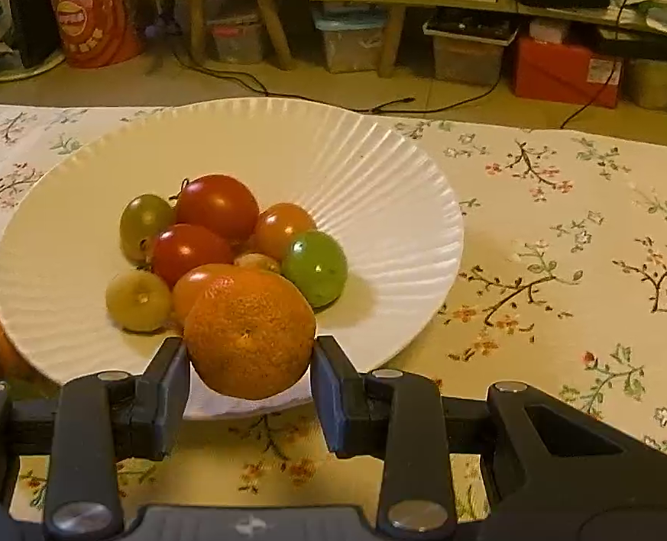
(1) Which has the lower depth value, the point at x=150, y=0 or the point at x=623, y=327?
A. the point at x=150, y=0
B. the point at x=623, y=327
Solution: B.
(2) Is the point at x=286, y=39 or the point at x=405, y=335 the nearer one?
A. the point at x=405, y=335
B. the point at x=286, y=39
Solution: A.
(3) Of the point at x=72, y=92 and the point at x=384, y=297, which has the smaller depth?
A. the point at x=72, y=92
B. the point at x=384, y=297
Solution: B.
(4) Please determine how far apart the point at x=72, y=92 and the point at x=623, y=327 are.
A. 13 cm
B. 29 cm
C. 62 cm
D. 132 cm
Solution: D.
